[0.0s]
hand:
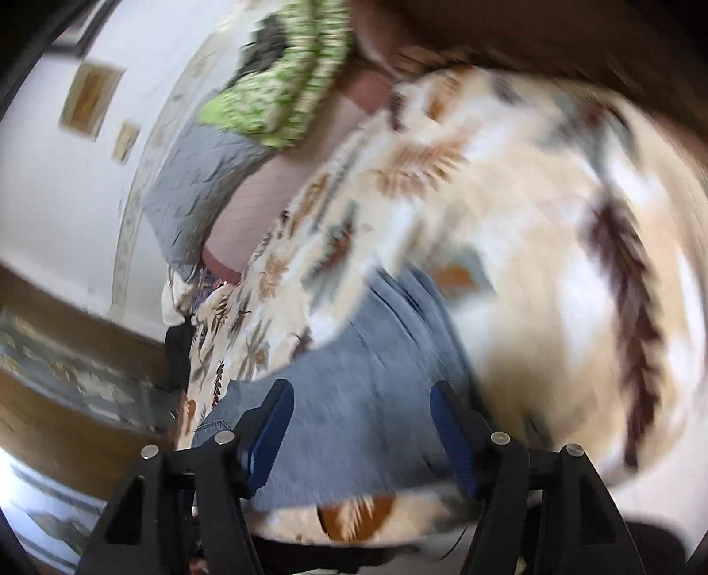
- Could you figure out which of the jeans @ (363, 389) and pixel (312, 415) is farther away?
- Pixel (312, 415).
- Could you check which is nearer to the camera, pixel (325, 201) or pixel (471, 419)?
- Pixel (471, 419).
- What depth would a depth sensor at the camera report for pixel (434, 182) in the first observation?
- 28.2 centimetres.
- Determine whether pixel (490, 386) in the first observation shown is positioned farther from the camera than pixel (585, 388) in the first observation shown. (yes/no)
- Yes.
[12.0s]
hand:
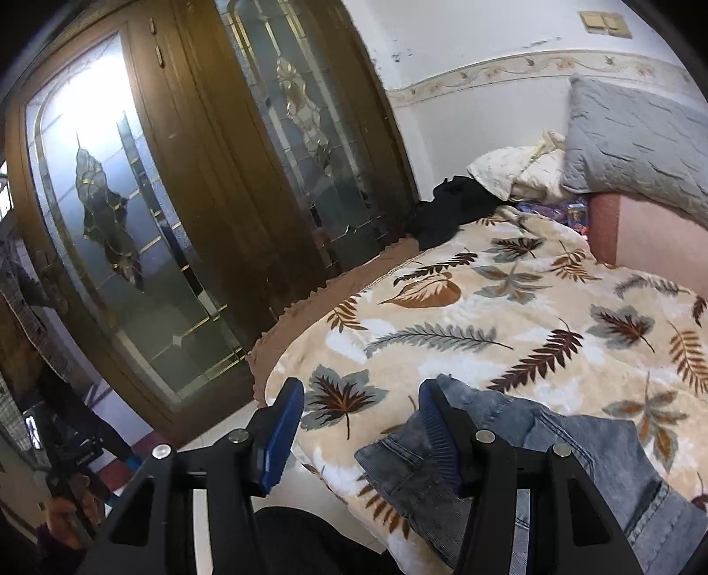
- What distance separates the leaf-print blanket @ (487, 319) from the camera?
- 44.5 centimetres.
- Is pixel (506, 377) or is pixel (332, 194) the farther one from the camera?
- Pixel (332, 194).
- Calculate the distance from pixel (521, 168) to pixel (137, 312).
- 136.1 centimetres.
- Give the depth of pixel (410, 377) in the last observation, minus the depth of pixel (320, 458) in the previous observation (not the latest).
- 15.7 centimetres.
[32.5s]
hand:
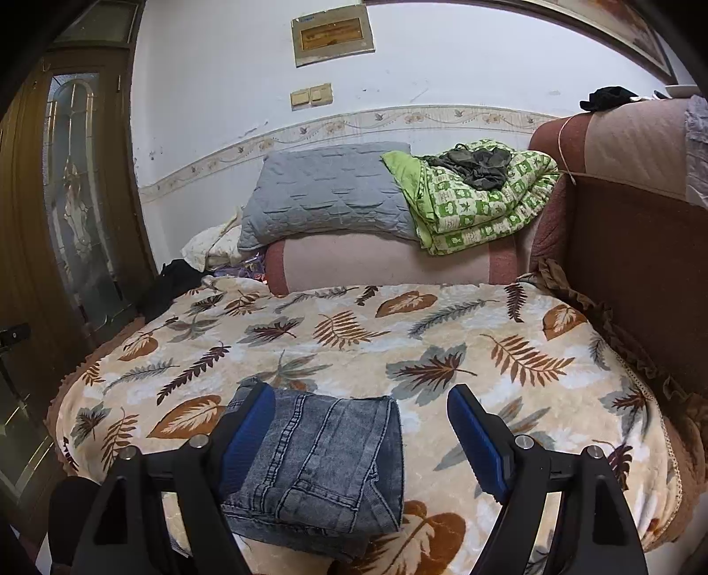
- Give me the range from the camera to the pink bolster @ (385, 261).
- 77.4 centimetres.
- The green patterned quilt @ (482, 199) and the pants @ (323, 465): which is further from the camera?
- The green patterned quilt.
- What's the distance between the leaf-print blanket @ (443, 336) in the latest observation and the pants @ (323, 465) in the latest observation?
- 35.5 centimetres.
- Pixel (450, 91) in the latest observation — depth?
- 72.6 centimetres.
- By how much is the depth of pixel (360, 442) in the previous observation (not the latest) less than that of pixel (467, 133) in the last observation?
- 45.0 centimetres.
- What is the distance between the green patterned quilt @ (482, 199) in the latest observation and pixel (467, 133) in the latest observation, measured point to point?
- 44.6 centimetres.
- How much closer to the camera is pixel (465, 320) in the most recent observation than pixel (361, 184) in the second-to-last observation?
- 54.3 centimetres.
